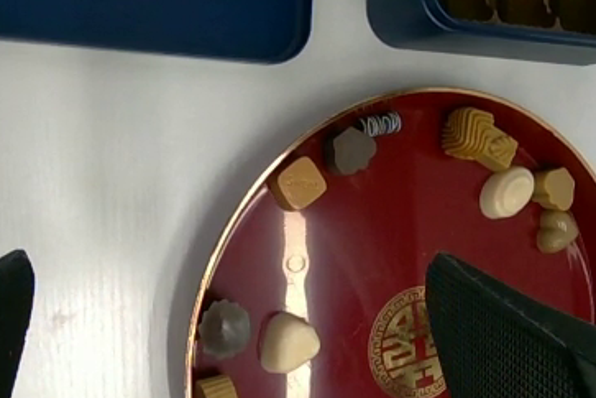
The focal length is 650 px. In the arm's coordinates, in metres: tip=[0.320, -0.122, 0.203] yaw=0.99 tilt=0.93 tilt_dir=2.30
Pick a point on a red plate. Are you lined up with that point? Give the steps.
Red plate: at (342, 262)
Going straight down, the gripper lands at: (111, 233)
Offset right in the picture: about 0.130 m
Offset up in the picture: about -0.019 m
Picture right, in the arm's axes = (cos(yaw), sin(yaw)) = (cos(0.99), sin(0.99)) = (0.549, 0.836)
Picture up, in the arm's axes = (-sin(yaw), cos(yaw)) = (-0.836, 0.549)
Move = offset right * picture right + offset up * picture up = 0.130 * (0.549, 0.836) + (-0.019) * (-0.836, 0.549) = (0.087, 0.098) m
Target = tip + move = (0.320, -0.122) + (0.087, 0.098) = (0.407, -0.024) m
Length of the move = sqrt(0.087^2 + 0.098^2) = 0.131 m
Lined up (within 0.02 m)? 0.131 >= 0.02, so no
